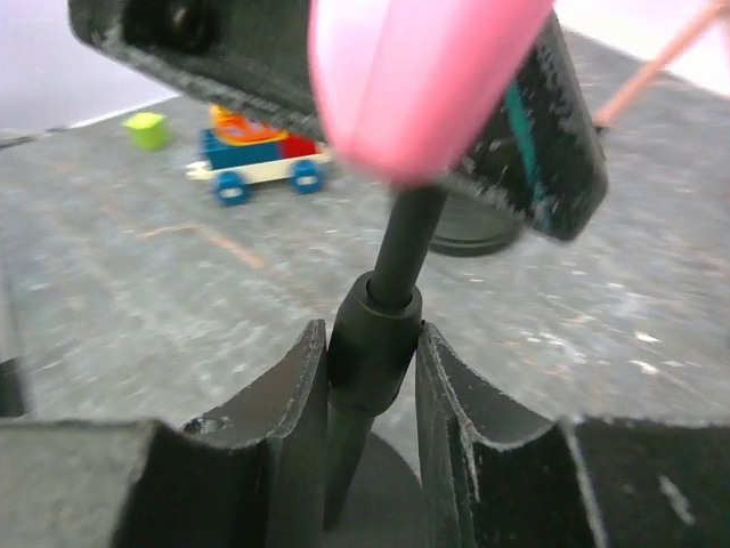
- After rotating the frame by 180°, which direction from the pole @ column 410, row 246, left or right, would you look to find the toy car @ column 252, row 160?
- Right.
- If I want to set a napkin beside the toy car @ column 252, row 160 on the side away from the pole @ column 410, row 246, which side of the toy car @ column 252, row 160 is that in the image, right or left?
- Left.
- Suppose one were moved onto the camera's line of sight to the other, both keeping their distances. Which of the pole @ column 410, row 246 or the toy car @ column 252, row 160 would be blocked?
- The toy car.
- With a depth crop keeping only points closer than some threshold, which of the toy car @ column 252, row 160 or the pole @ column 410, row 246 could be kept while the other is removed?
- The pole.
